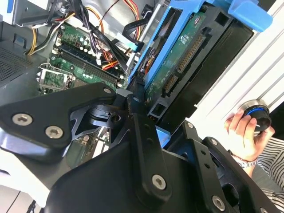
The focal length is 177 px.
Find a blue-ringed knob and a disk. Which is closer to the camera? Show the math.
Blue-ringed knob: at (257, 113), depth ≈ 41.3 cm
Disk: at (177, 62), depth ≈ 11.0 cm
Depths: 11.0 < 41.3
Closer: disk
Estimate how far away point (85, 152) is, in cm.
44.7
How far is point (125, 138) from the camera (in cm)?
9.6
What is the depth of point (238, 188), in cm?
9.0
